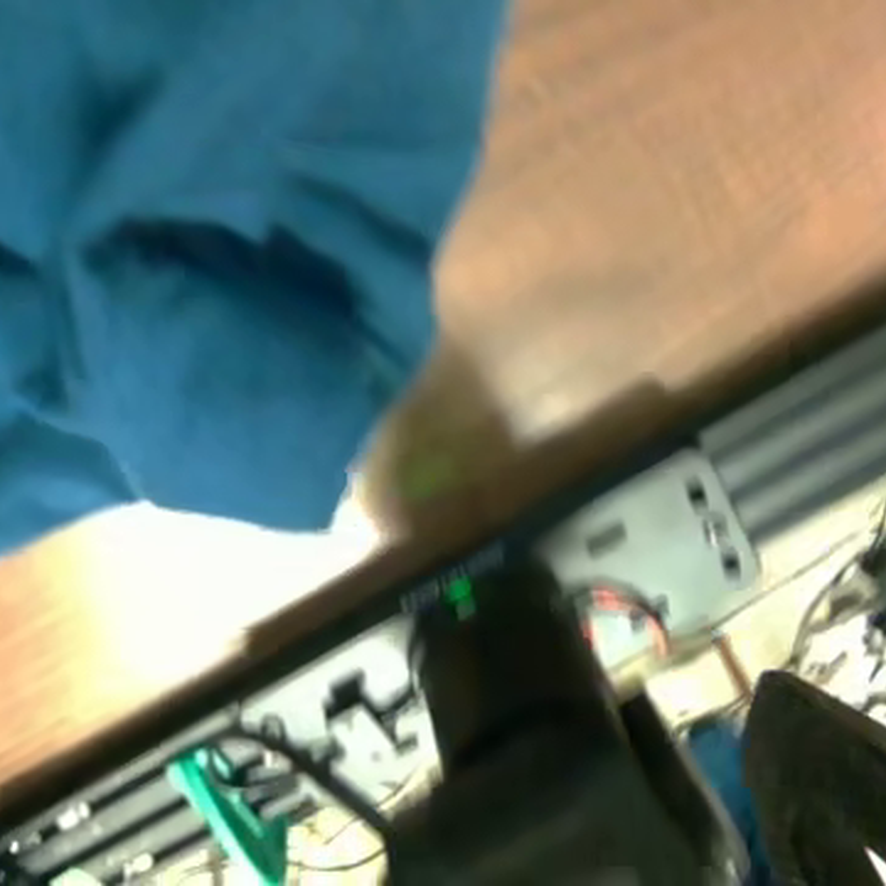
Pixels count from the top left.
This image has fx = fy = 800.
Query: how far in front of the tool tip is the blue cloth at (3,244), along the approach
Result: 18.5 centimetres
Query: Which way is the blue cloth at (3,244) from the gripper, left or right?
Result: Left
